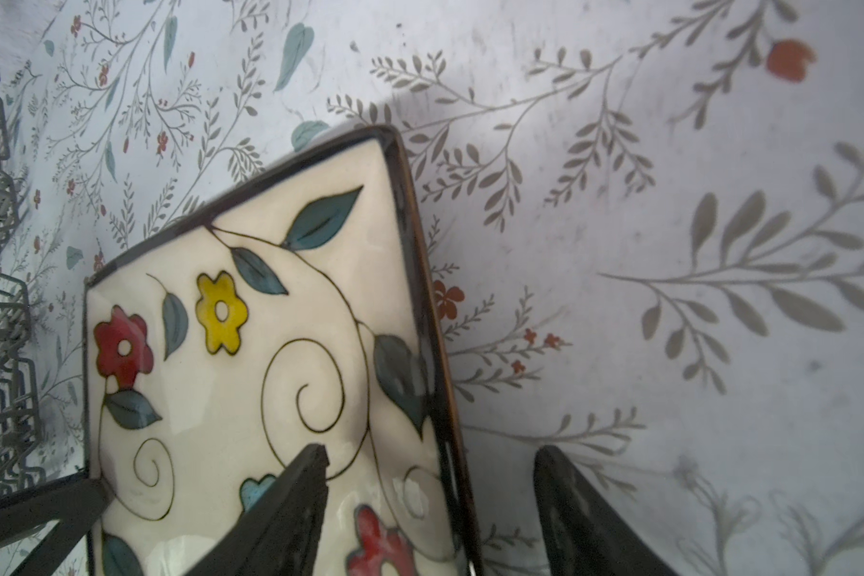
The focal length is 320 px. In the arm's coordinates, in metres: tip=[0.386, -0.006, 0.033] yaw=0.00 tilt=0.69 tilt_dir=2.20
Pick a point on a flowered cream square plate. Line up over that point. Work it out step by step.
Flowered cream square plate: pixel (264, 342)
Going straight down, the gripper lands at: (428, 464)
Error right in the picture ≈ -0.070 m
Error up in the picture ≈ 0.030 m
Picture right, in the arm's axes = (cos(yaw), sin(yaw)) = (cos(0.00), sin(0.00)) = (1.000, 0.000)
Picture up, in the arm's axes = (-sin(yaw), cos(yaw)) = (0.000, 1.000)
Move = error right * picture right + error up * picture up = -0.070 * (1.000, 0.000) + 0.030 * (0.000, 1.000) = (-0.070, 0.030) m
New position = tip + move = (0.386, -0.006) + (-0.070, 0.030) = (0.316, 0.024) m
Distance to move = sqrt((-0.070)^2 + 0.030^2) = 0.076 m
Lined up already (within 0.02 m)? 0.076 >= 0.02, so no
